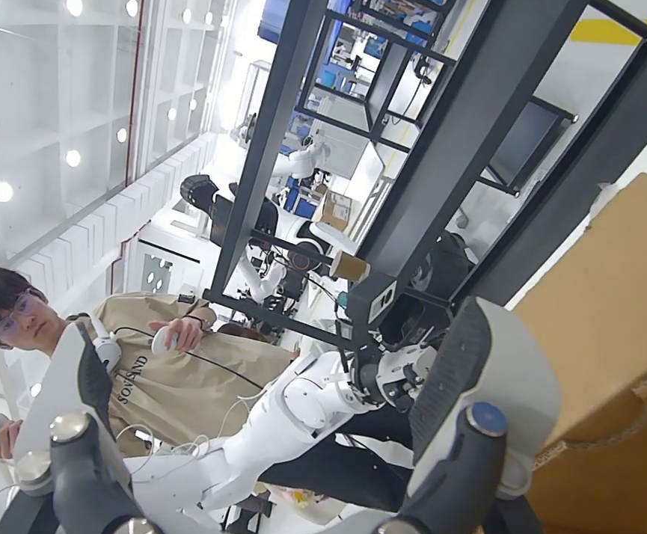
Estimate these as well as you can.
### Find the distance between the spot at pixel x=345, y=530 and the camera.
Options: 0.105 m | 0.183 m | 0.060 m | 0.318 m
0.060 m

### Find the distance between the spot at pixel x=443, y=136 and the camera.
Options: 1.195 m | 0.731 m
0.731 m

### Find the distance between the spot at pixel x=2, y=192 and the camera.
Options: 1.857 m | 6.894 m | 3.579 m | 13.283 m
3.579 m

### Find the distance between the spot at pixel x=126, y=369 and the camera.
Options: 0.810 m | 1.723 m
0.810 m

